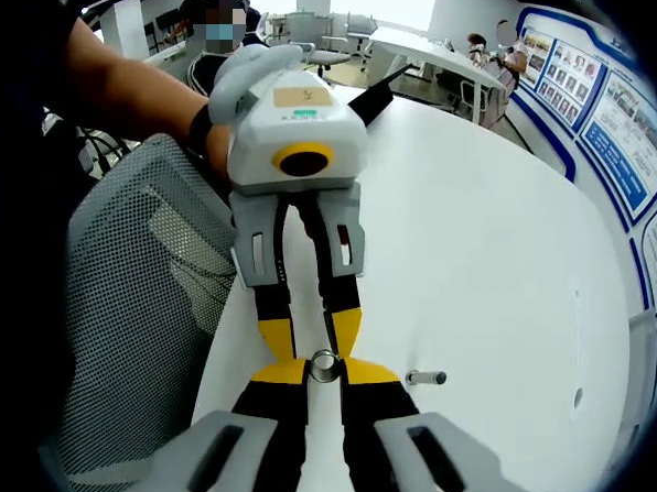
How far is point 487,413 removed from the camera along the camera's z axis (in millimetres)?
169

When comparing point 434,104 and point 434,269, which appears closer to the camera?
point 434,269

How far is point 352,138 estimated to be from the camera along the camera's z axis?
9.3 centimetres

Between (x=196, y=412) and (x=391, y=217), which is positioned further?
(x=391, y=217)

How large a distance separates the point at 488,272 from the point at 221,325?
0.338 meters

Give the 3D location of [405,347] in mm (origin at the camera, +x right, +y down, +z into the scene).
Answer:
(79, 103, 213)

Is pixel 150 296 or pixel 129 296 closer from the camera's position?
pixel 129 296

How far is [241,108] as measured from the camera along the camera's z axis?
0.093 metres

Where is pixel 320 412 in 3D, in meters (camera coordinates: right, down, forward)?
(-0.007, 0.155, 0.177)

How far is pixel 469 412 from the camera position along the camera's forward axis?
0.567 ft

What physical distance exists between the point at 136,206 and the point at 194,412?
0.206m

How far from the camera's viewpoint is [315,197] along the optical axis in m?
0.147

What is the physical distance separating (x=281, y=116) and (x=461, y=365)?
0.906ft

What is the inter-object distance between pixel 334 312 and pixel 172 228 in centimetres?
16.8

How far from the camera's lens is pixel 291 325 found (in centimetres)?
14.3

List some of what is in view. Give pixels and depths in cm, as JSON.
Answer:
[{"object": "spring", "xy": [323, 364], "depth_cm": 11.8}]

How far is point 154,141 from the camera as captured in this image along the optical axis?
5.74 inches

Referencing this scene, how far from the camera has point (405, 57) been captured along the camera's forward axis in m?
1.438
